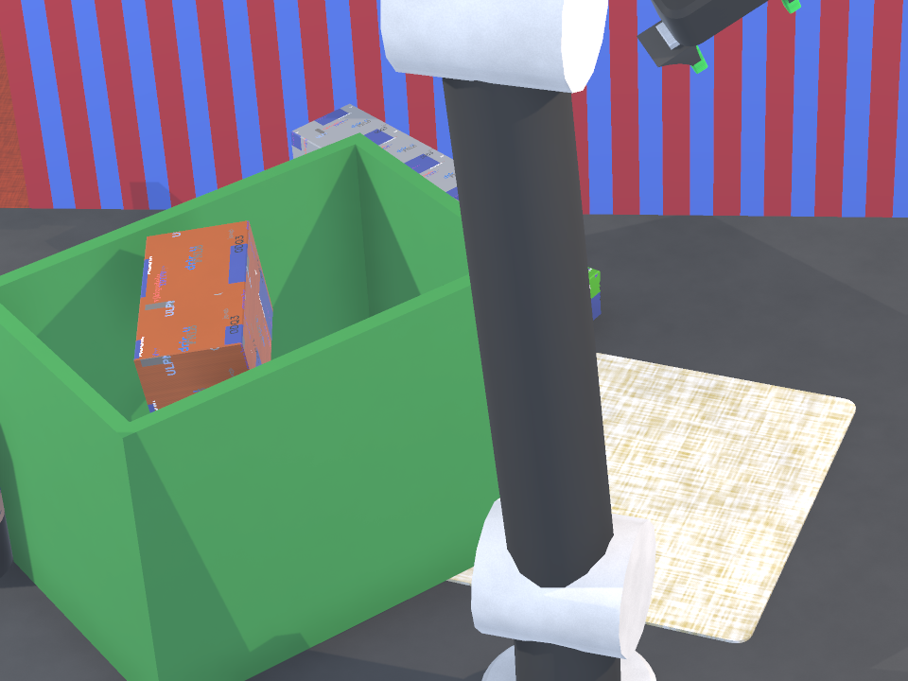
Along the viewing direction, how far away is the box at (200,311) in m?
1.67

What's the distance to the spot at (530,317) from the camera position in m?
1.42

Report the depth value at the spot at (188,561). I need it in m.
1.65

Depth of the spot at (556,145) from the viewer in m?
1.35

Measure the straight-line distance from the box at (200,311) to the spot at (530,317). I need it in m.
0.32

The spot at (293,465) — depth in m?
1.67

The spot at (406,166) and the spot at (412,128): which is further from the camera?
spot at (412,128)

